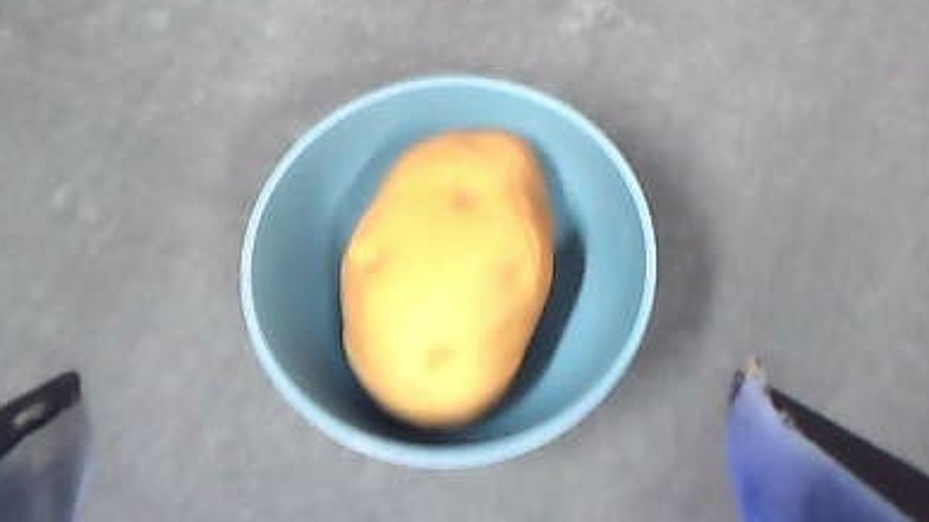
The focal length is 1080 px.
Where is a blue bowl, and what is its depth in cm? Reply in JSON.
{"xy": [324, 185], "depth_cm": 34.6}
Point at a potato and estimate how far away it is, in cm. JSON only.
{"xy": [451, 250], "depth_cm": 31.3}
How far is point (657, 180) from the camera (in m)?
0.374
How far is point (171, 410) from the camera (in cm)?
36.0
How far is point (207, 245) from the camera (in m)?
0.384
